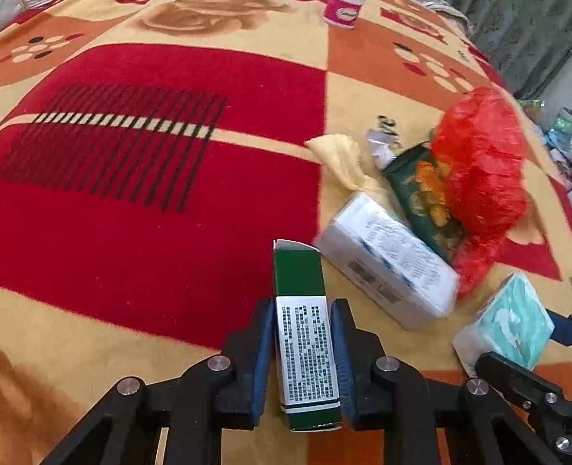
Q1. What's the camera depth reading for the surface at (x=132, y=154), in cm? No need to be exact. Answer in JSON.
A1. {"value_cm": 16}

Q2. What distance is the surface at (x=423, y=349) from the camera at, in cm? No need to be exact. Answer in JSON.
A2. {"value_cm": 14}

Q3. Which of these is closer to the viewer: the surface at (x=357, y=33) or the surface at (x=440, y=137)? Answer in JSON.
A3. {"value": "surface at (x=440, y=137)"}

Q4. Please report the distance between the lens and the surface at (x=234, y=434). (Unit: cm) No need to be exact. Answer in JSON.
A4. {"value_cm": 10}

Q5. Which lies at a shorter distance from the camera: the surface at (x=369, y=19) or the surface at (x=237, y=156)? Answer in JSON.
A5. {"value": "surface at (x=237, y=156)"}

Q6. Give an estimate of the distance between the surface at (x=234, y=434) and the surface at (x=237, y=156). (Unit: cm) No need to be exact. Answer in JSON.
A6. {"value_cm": 15}

